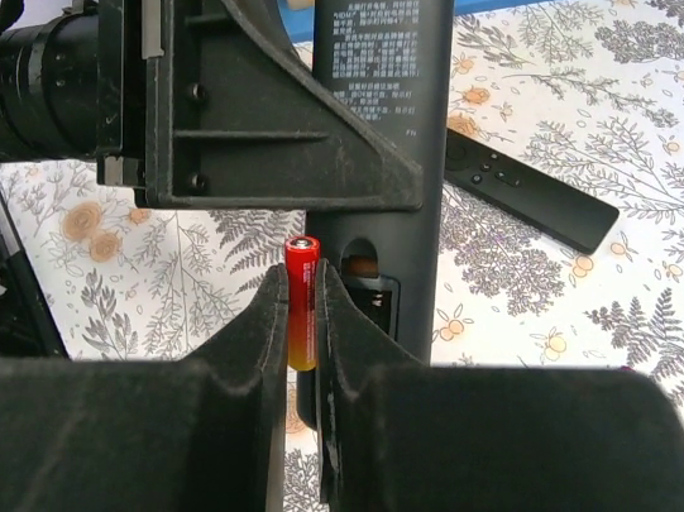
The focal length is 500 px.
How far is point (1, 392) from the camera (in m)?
0.033
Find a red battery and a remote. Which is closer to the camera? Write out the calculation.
Red battery: at (301, 253), depth ≈ 13.8 cm
Remote: at (570, 215), depth ≈ 33.1 cm
Depths: 13.8 < 33.1
Closer to the camera: red battery
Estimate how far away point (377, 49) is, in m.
0.158
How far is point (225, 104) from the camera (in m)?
0.167
